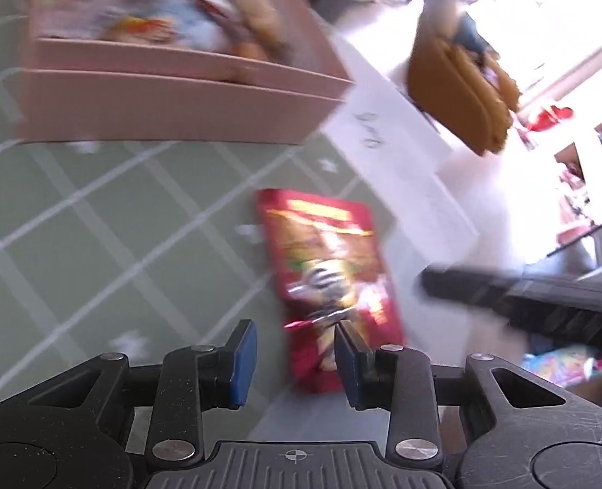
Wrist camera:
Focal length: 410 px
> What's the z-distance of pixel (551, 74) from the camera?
3.7 meters
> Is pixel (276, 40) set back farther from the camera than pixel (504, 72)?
no
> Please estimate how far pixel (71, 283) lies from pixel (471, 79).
1.8 meters
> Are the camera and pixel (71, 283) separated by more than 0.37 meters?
no
